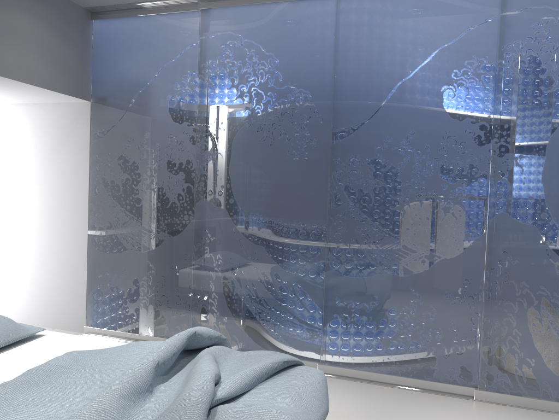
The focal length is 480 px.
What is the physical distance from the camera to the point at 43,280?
14.3 feet

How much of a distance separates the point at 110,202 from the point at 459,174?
9.05 ft

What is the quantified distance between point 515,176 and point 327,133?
4.11 feet

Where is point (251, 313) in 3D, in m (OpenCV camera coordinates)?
(-0.21, 0.78, 3.66)

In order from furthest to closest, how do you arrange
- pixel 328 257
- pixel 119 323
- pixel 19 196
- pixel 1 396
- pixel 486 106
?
pixel 19 196, pixel 119 323, pixel 328 257, pixel 486 106, pixel 1 396

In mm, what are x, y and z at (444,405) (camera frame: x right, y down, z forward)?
(1037, 1226, 3040)

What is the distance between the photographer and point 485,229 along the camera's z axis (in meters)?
3.11

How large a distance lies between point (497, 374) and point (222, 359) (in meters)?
1.84

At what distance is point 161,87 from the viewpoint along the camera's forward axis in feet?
12.7

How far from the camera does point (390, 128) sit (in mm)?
3283

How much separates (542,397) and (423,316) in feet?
2.75

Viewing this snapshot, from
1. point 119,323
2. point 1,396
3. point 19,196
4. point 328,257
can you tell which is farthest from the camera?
point 19,196

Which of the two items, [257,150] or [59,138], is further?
[59,138]

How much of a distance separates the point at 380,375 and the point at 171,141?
2362 mm

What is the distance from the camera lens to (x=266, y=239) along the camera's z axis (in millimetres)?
3613

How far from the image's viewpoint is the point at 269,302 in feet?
11.9

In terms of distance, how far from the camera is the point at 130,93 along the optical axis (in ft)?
13.1

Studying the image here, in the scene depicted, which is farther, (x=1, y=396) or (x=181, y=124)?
(x=181, y=124)

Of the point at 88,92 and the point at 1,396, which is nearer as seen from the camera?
the point at 1,396

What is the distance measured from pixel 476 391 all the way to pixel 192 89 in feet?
9.70

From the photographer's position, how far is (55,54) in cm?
372

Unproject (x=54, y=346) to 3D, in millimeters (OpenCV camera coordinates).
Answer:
(-1208, 732, 2603)

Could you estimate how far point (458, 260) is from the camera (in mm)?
3167
